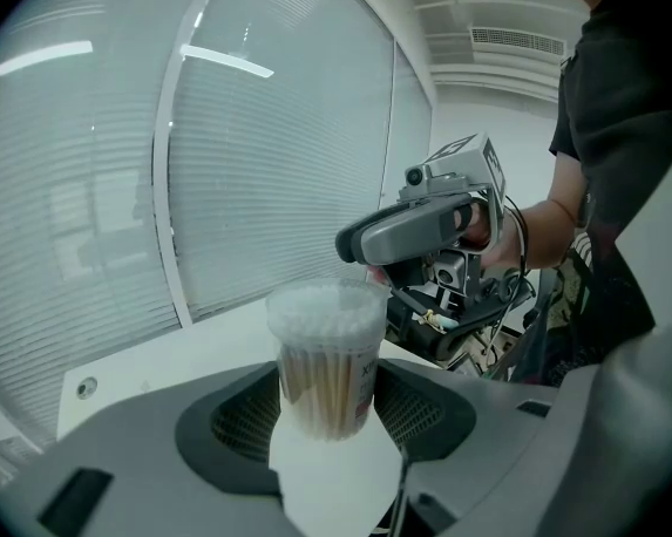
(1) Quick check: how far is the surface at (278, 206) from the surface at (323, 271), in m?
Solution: 0.389m
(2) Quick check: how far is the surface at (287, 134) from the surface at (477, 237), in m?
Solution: 0.607m
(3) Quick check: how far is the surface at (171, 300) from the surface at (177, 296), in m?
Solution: 0.029m
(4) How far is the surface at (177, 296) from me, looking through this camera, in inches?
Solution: 14.0in
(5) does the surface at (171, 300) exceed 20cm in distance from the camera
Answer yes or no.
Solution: yes
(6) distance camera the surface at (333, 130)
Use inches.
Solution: 24.6in
